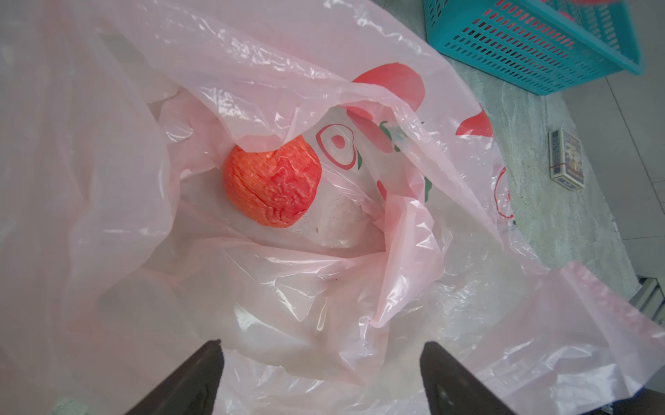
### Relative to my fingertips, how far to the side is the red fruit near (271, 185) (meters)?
left by 0.035 meters

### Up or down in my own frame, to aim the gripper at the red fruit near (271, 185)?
up

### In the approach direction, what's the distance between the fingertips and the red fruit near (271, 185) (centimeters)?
about 8.3 centimeters

